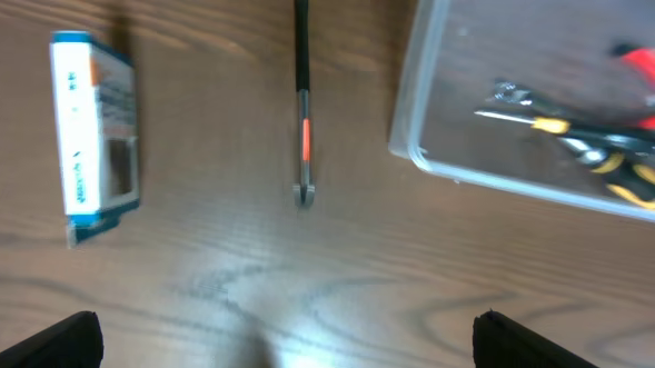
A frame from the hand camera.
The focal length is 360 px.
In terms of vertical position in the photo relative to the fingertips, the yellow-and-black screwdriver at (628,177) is further up.
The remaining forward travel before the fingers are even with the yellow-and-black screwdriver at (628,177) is 230 millimetres.
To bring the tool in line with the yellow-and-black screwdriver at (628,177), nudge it right.
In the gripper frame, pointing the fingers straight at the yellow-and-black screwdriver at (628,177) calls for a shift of 296 millimetres right and 51 millimetres down.
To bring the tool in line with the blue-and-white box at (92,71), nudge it left.
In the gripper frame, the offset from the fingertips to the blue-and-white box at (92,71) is 144 millimetres left, 43 millimetres up and 190 millimetres forward.
